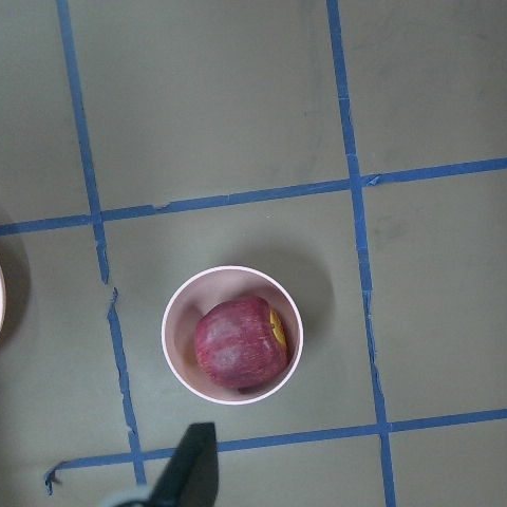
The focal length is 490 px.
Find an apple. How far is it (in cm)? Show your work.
Pixel: (241, 343)
Endpoints: (195, 355), (284, 333)
Size in the image = sqrt((284 - 195)^2 + (355 - 333)^2) = 92 px
True size ≈ 7.5 cm
Depth = focal length * true size / size in the image = 490 * 7.5 / 92 = 39.9 cm
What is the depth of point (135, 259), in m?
0.463
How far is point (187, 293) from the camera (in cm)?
42.7
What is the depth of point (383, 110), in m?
0.444
